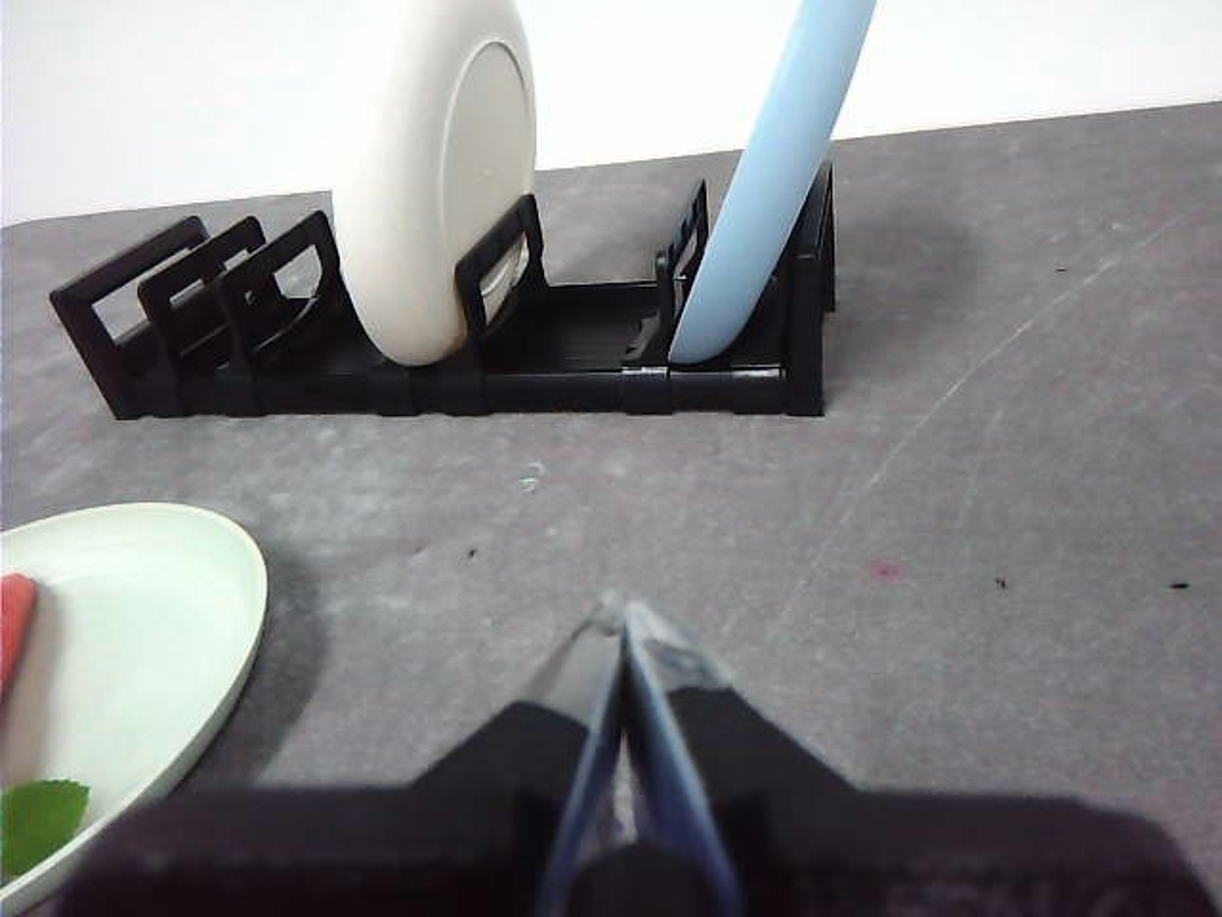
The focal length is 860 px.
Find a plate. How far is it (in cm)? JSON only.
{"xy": [778, 167], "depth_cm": 30.5}
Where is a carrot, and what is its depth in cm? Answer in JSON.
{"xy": [20, 597], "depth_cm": 34.2}
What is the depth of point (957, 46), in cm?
65.7
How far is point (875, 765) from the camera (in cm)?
24.1
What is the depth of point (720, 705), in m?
0.10
